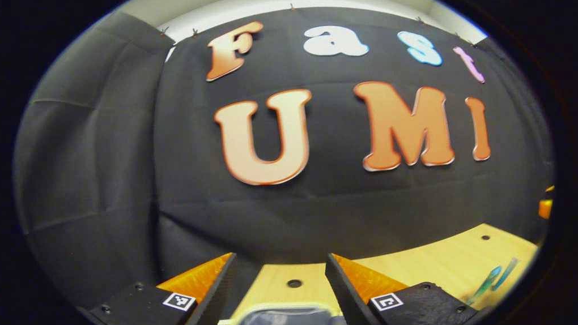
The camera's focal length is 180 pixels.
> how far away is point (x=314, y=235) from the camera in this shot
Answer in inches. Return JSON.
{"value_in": 24}
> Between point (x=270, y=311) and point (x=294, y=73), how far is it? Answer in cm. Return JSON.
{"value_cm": 84}
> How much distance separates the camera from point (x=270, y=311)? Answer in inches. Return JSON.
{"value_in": 12}
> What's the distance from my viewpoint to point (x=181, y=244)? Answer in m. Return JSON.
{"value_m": 0.60}
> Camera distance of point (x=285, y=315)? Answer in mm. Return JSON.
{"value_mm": 291}
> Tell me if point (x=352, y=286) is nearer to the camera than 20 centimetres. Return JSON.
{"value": true}
